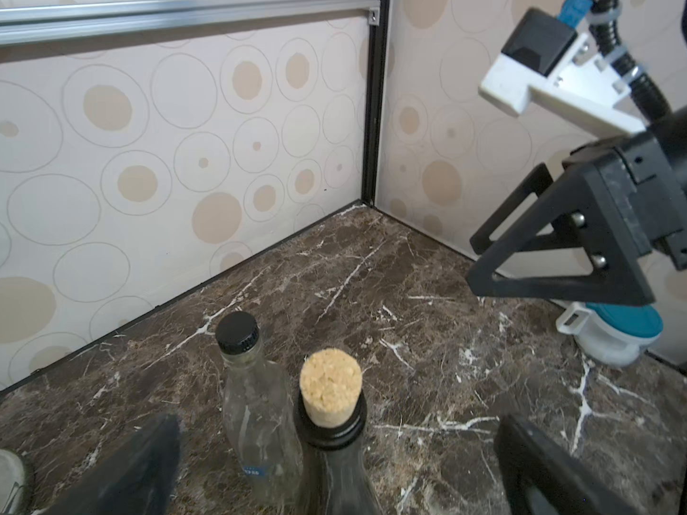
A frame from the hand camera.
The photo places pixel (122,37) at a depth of 0.418 metres.
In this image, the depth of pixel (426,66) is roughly 0.664 metres.
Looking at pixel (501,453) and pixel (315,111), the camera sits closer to pixel (501,453).
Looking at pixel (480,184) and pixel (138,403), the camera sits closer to pixel (138,403).
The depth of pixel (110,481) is 0.068 metres.
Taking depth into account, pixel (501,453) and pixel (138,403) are 0.522 metres apart.
